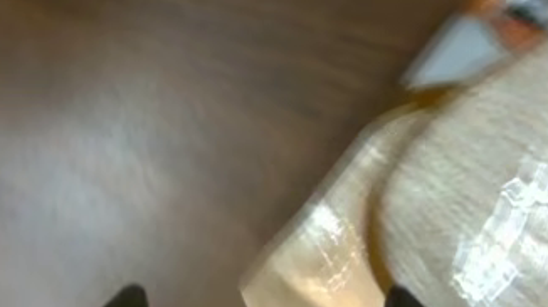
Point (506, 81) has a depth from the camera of 16.6 cm.
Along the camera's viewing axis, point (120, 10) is 22.6 cm out.
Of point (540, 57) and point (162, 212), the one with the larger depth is point (162, 212).
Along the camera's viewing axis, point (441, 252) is 19.0 cm out.
